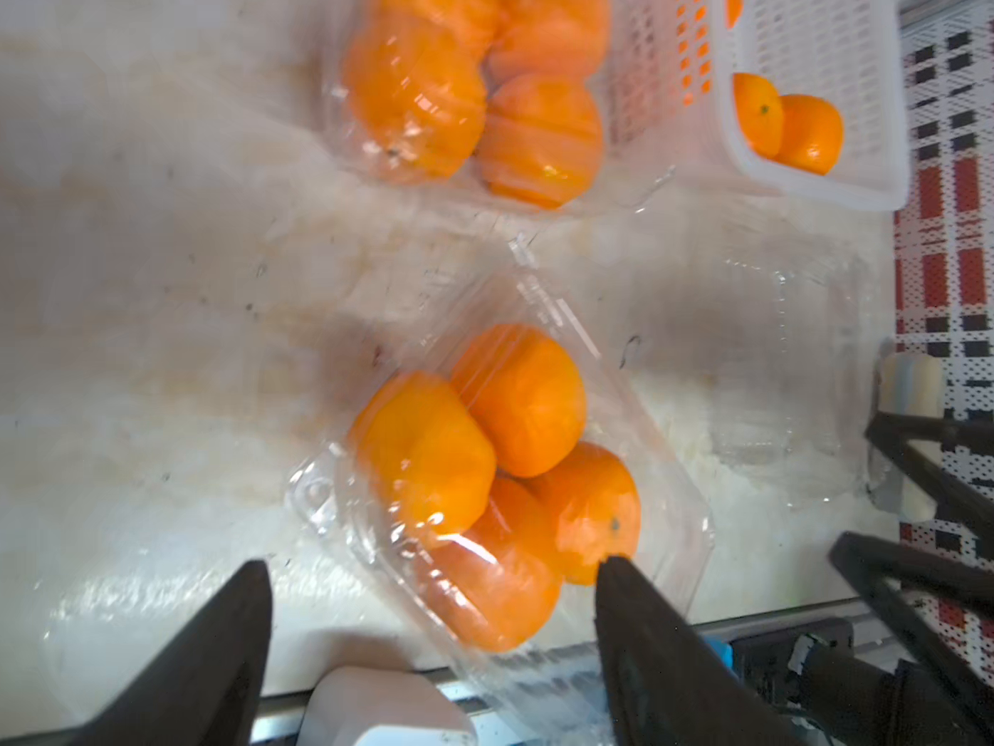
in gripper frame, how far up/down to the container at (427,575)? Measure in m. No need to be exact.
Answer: Down 0.10 meters.
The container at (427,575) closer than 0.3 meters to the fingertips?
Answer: Yep.
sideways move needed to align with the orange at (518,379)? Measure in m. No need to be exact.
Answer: Right 0.04 meters.
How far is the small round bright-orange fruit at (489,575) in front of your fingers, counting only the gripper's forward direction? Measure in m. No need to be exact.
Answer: 0.08 meters.
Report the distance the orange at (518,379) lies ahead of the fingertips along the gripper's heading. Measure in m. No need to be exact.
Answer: 0.13 meters.
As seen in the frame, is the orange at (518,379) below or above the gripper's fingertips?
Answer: Above.
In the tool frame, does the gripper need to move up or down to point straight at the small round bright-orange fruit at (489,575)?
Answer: Down.
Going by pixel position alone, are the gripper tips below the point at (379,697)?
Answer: Nope.
